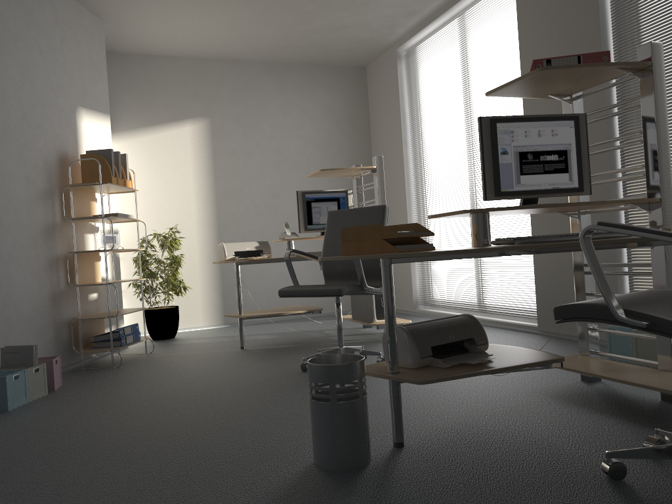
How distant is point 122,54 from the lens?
614 centimetres

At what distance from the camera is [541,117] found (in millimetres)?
2617

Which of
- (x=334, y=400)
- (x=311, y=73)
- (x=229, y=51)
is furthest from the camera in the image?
(x=311, y=73)

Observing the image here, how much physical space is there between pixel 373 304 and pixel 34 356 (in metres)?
2.50

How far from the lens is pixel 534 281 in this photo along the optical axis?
4.65m

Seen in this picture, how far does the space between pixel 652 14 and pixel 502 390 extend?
247 cm

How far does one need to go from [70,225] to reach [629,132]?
4.09 meters

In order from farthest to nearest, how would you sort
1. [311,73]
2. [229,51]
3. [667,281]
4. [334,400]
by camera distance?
1. [311,73]
2. [229,51]
3. [667,281]
4. [334,400]

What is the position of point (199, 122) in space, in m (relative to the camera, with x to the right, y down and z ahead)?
(-1.51, -1.43, 6.42)

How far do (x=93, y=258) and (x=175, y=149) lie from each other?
1.98 meters

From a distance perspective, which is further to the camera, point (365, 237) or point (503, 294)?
point (503, 294)

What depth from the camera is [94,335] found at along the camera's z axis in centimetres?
467

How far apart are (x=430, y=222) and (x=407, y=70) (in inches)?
65.6

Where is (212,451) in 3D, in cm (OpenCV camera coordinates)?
(-49, 79, 229)

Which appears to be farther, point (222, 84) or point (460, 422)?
point (222, 84)

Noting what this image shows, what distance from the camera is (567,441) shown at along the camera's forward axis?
2.14m

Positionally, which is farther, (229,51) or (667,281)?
(229,51)

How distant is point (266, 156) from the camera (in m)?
6.68

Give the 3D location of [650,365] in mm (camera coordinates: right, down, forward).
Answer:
(1731, 626, 3201)

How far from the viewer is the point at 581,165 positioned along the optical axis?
104 inches

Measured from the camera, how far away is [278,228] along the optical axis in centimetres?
672

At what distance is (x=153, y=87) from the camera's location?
20.5 ft

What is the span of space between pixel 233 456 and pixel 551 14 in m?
3.74
